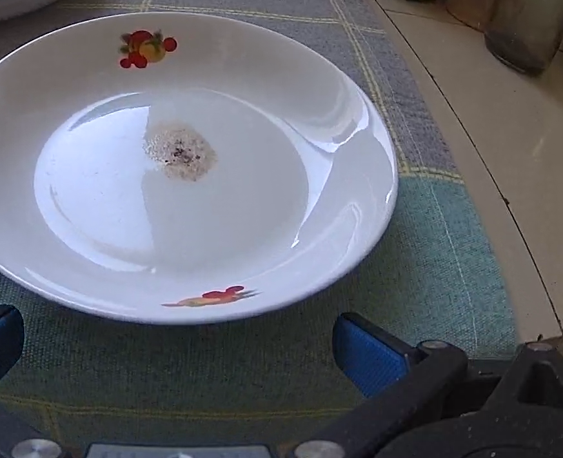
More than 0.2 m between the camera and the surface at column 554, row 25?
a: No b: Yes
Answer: b
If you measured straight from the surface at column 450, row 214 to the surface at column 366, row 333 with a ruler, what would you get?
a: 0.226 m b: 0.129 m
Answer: b
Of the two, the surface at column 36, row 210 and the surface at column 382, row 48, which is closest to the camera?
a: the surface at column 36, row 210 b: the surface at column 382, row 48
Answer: a
